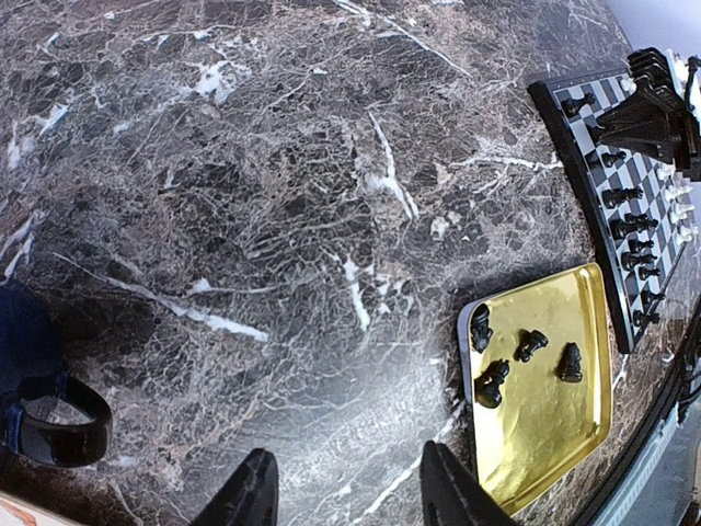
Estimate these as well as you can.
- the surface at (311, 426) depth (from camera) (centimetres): 18.7
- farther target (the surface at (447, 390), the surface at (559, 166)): surface at (559, 166)
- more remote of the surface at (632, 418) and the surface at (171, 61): surface at (632, 418)
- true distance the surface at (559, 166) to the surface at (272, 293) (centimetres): 27.0
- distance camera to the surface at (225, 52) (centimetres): 18.6
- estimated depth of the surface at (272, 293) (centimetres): 18.7
